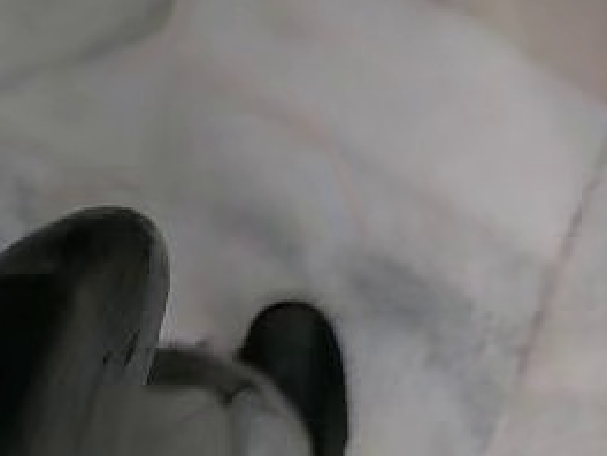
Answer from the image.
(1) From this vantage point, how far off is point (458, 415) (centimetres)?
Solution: 62.0 cm
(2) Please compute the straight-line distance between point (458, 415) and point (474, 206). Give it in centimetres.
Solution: 13.9 cm
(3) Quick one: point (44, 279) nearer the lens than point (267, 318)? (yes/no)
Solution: yes
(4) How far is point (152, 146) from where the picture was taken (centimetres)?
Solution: 64.2 cm
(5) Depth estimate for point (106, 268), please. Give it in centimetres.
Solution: 8.6 cm
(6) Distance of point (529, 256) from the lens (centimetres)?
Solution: 61.4 cm
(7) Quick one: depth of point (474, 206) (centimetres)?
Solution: 61.8 cm
